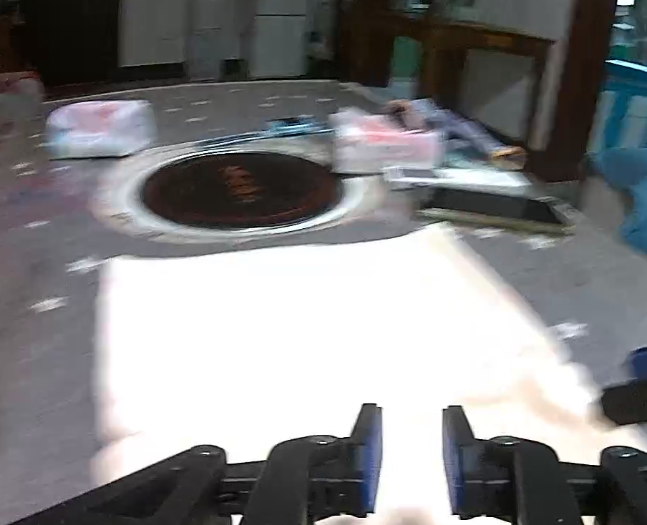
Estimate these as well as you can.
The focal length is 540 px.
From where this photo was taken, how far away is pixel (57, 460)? 0.231 m
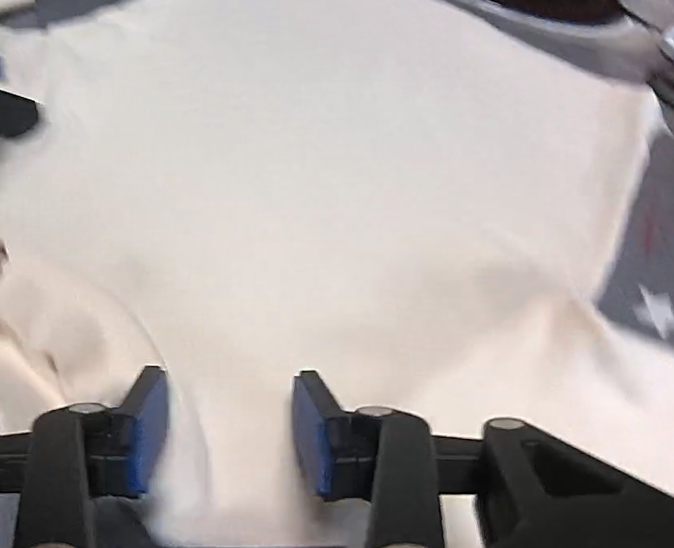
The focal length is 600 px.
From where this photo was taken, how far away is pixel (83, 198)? 0.207 m
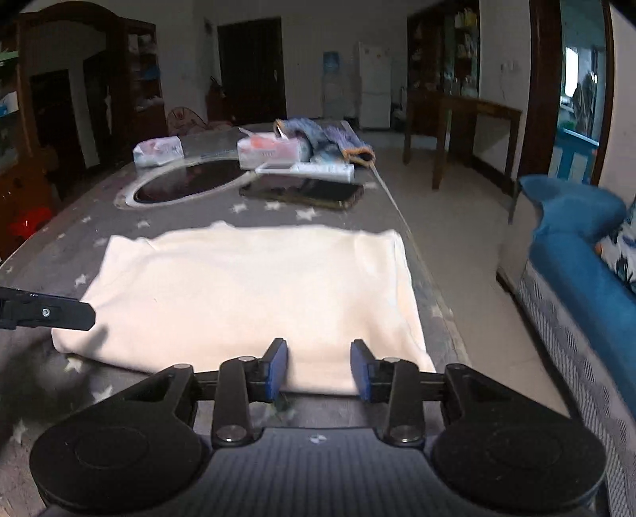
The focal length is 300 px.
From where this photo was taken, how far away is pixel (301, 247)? 0.244 m
